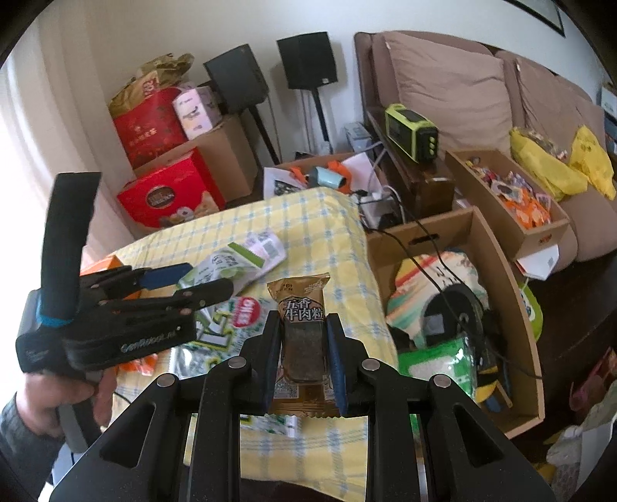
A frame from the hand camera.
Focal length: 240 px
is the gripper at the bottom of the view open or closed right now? closed on a packet
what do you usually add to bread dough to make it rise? yeast
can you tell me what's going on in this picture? a black gripper is holding a small snack packet over a table with a yellow checked cloth, with another handheld gripper on the left and a sofa and open cardboard boxes behind.
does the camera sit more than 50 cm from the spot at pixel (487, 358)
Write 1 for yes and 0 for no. 0
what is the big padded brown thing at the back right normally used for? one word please sitting
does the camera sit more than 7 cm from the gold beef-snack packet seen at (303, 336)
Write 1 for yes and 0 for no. 1
